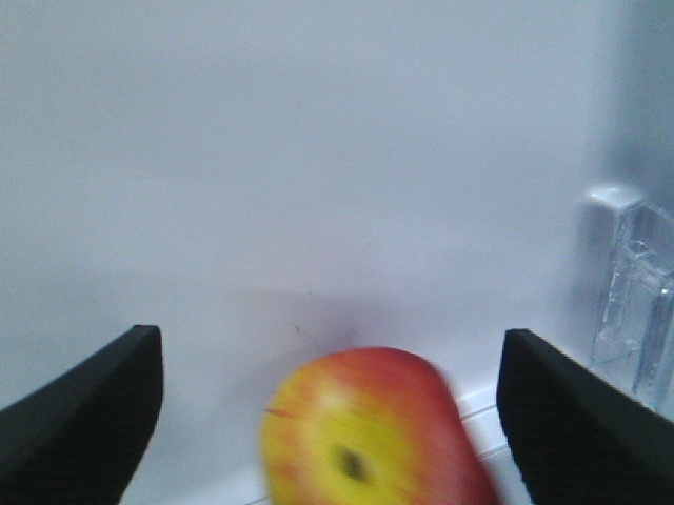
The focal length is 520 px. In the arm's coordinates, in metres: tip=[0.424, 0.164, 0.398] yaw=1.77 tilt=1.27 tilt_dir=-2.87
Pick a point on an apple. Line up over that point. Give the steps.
Apple: pixel (363, 428)
Going straight down, the gripper lands at: (380, 479)
Offset right in the image: about -0.003 m
Offset up in the image: about 0.013 m
Image right, in the arm's axes = (cos(yaw), sin(yaw)) = (cos(1.77), sin(1.77)) = (-0.198, 0.980)
Image up, in the arm's axes = (-sin(yaw), cos(yaw)) = (-0.980, -0.198)
Move = offset right * image right + offset up * image up = -0.003 * (-0.198, 0.980) + 0.013 * (-0.980, -0.198) = (-0.012, -0.006) m
New position = tip + move = (0.424, 0.164) + (-0.012, -0.006) = (0.412, 0.158) m
Length of the move = sqrt((-0.012)^2 + (-0.006)^2) = 0.013 m
Lined up to begin with (within 0.02 m)? 0.013 < 0.02, so yes
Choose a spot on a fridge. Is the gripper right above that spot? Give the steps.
Fridge: pixel (281, 183)
Going straight down, the gripper lands at: (380, 479)
Offset right in the image: about -0.019 m
Offset up in the image: about 0.076 m
Image right, in the arm's axes = (cos(yaw), sin(yaw)) = (cos(1.77), sin(1.77)) = (-0.198, 0.980)
Image up, in the arm's axes = (-sin(yaw), cos(yaw)) = (-0.980, -0.198)
Move = offset right * image right + offset up * image up = -0.019 * (-0.198, 0.980) + 0.076 * (-0.980, -0.198) = (-0.071, -0.034) m
New position = tip + move = (0.424, 0.164) + (-0.071, -0.034) = (0.353, 0.130) m
Length of the move = sqrt((-0.071)^2 + (-0.034)^2) = 0.079 m
Lined up (within 0.02 m)? 0.079 >= 0.02, so no
